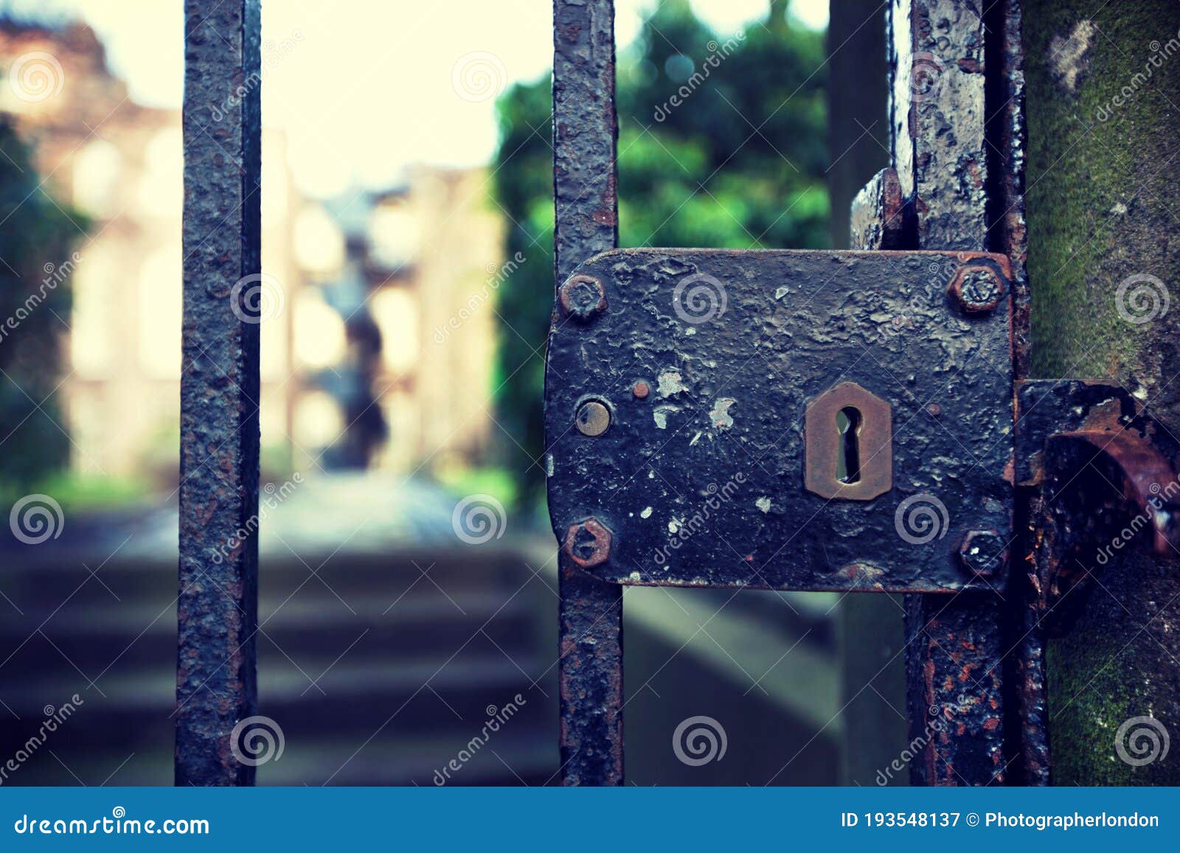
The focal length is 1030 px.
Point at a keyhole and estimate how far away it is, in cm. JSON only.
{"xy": [849, 445], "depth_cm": 39.9}
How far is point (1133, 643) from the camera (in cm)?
41.6
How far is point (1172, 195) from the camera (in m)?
0.43
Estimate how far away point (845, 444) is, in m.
0.40
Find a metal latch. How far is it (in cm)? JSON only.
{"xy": [782, 419], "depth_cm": 38.8}
